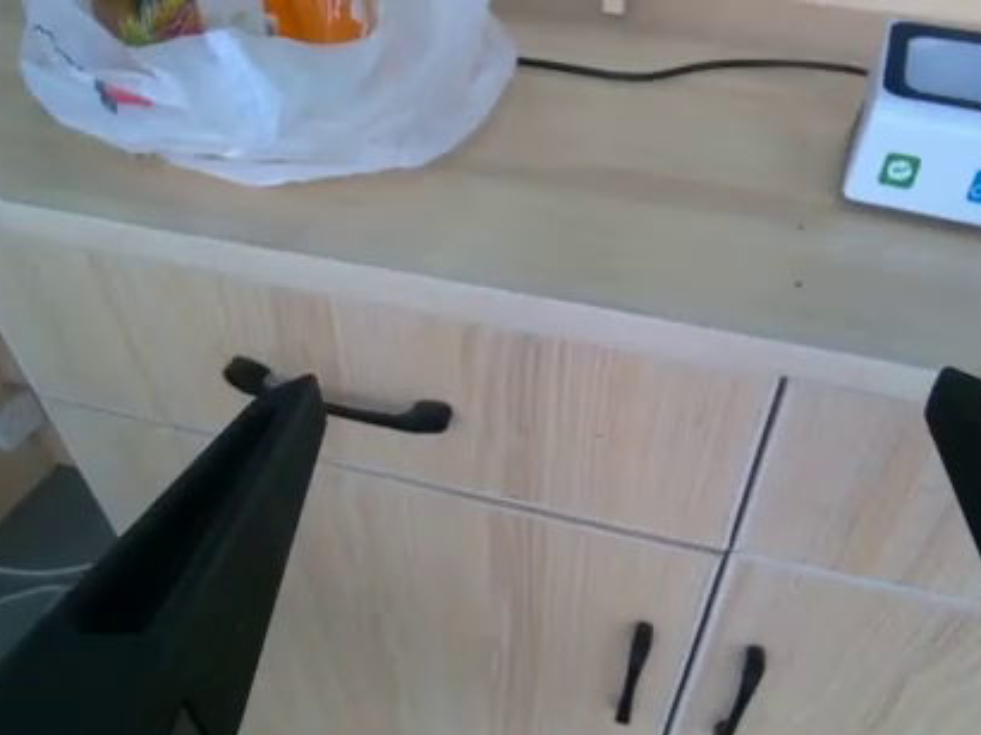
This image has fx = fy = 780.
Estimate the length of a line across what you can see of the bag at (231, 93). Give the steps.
Actual size ≈ 24.2 cm
Endpoints: (32, 93), (501, 93)
Apparent size = 501 − 32 = 469 px
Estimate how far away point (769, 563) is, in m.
0.46
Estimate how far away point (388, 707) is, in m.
0.77
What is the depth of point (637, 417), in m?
0.39
